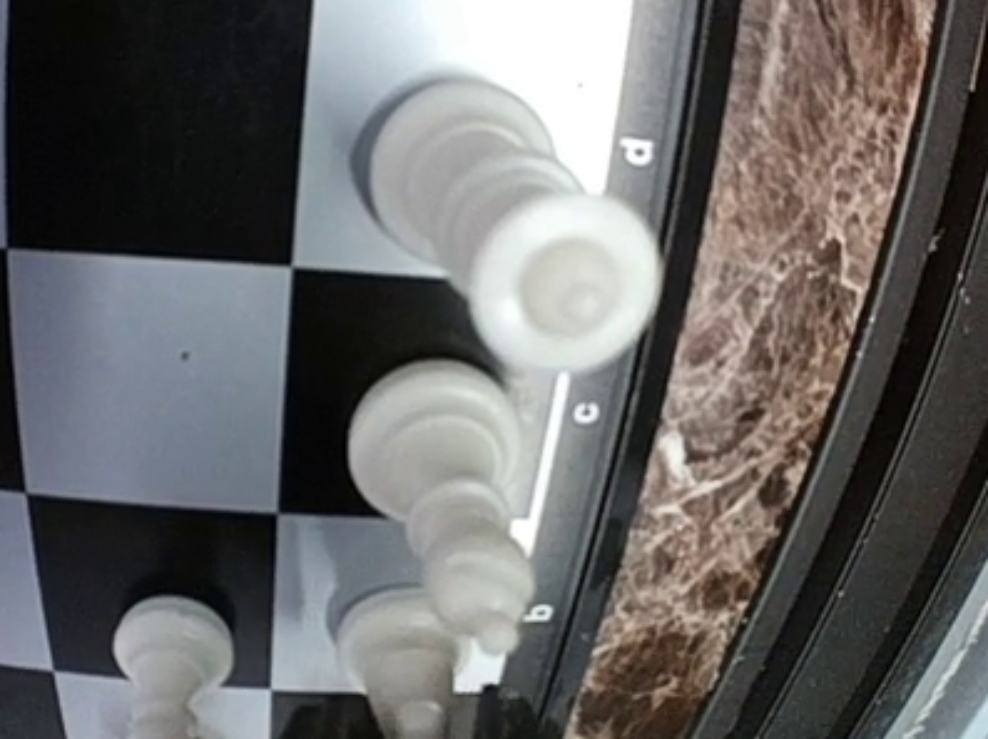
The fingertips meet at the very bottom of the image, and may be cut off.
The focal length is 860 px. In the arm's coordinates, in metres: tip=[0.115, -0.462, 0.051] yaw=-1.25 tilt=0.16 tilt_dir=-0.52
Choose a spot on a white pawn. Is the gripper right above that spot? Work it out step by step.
White pawn: at (431, 439)
Where the gripper would land: (412, 734)
Error right in the picture ≈ 0.004 m
Error up in the picture ≈ 0.037 m
Picture right, in the arm's axes = (cos(yaw), sin(yaw)) = (cos(-1.25), sin(-1.25)) = (0.315, -0.949)
Picture up, in the arm's axes = (-sin(yaw), cos(yaw)) = (0.949, 0.315)
Move = error right × picture right + error up × picture up = 0.004 × (0.315, -0.949) + 0.037 × (0.949, 0.315) = (0.036, 0.008) m
Goal = tip + move = (0.115, -0.462) + (0.036, 0.008) = (0.151, -0.454) m
Length of the move = √(0.036² + 0.008²) = 0.037 m
Lined up (within 0.02 m)? 0.037 ≥ 0.02, so no
